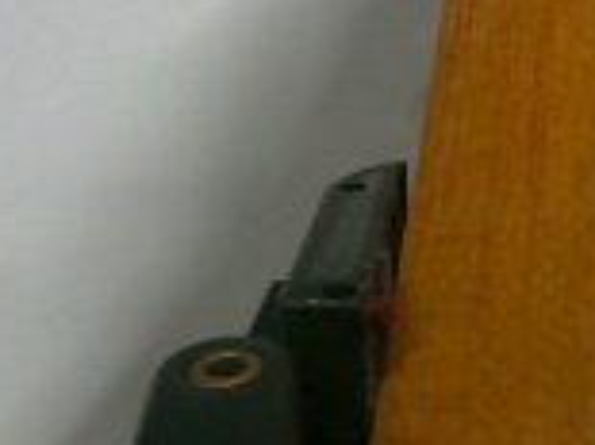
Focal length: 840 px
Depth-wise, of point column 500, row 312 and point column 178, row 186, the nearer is point column 500, row 312.
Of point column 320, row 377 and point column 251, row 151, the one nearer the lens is point column 320, row 377.
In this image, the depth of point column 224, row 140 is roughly 20.4 cm.
